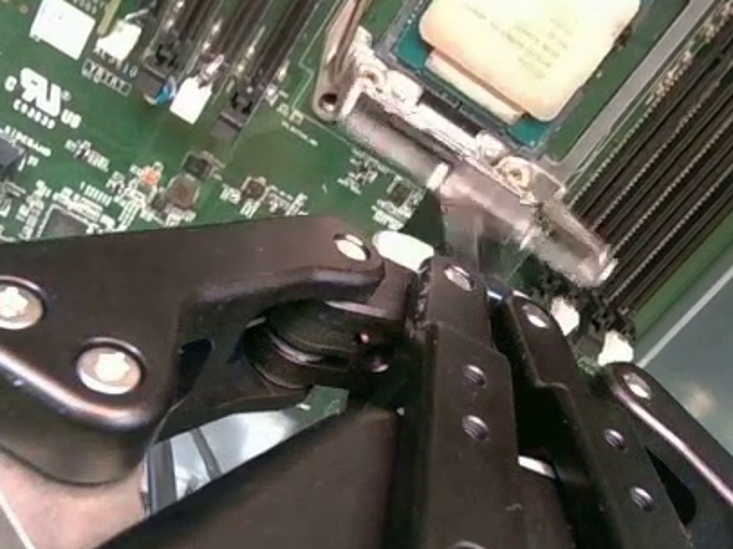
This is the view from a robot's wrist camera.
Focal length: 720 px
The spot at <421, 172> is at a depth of 20 centimeters.
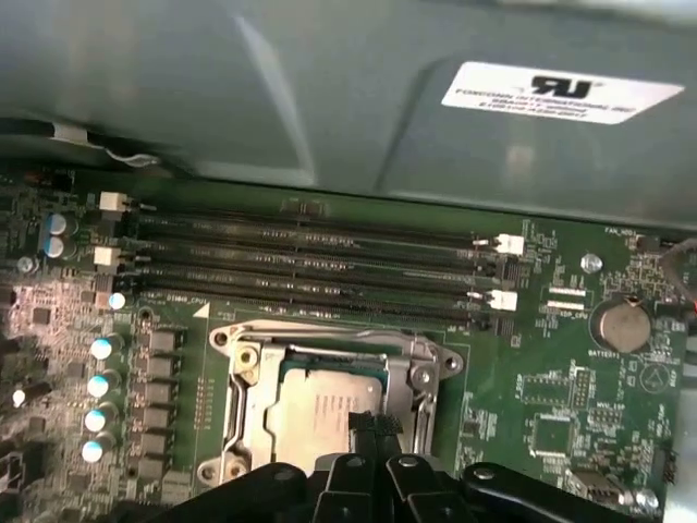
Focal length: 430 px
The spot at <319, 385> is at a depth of 17 centimeters.
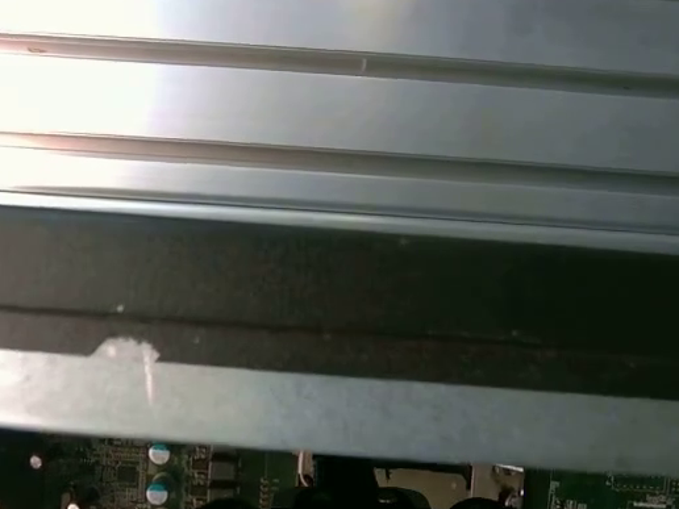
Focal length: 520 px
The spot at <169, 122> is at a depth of 22 centimeters.
